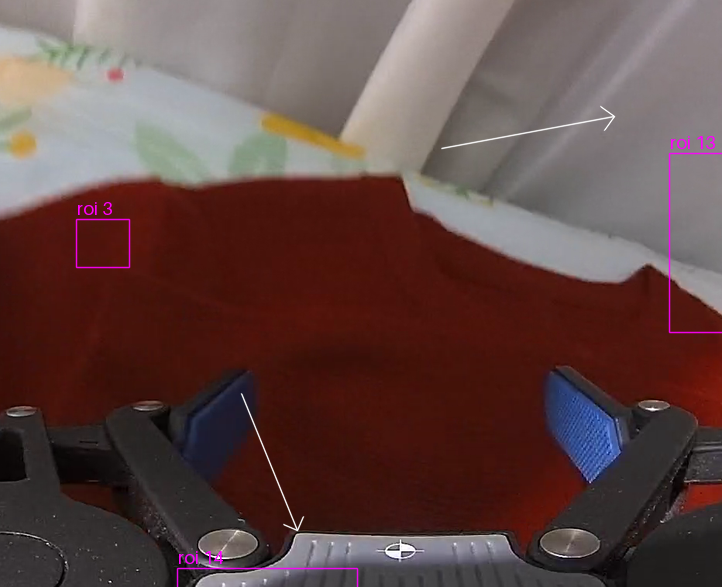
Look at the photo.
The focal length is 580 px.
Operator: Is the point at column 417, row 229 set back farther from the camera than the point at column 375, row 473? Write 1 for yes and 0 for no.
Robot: 1
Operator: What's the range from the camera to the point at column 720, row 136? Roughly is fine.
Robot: 35 centimeters
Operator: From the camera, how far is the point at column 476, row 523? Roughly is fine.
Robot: 18 centimeters
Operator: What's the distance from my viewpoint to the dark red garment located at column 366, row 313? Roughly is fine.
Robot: 22 centimeters
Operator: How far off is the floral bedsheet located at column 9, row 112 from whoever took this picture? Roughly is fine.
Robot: 23 centimeters
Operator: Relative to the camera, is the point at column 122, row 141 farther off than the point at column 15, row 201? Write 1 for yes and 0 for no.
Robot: 1
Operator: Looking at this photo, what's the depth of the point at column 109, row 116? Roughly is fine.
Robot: 25 centimeters
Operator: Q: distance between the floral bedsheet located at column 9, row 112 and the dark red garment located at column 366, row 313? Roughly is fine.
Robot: 19 centimeters
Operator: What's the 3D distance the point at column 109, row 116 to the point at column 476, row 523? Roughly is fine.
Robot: 23 centimeters
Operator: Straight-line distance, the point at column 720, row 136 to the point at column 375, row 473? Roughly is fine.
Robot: 34 centimeters
